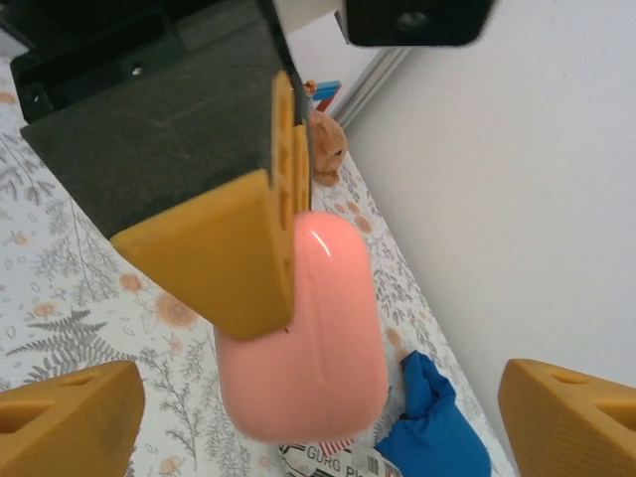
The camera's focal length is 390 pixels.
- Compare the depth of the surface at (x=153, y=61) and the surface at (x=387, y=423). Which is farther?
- The surface at (x=387, y=423).
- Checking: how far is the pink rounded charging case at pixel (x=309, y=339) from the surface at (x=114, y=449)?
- Roughly 1.9 in.
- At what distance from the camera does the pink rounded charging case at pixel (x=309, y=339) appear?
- Roughly 3.8 in.
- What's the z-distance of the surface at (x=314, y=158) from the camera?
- Roughly 27.3 in.
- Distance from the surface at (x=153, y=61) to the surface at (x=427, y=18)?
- Roughly 3.1 in.
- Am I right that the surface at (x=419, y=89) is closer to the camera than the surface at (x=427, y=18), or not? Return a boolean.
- False
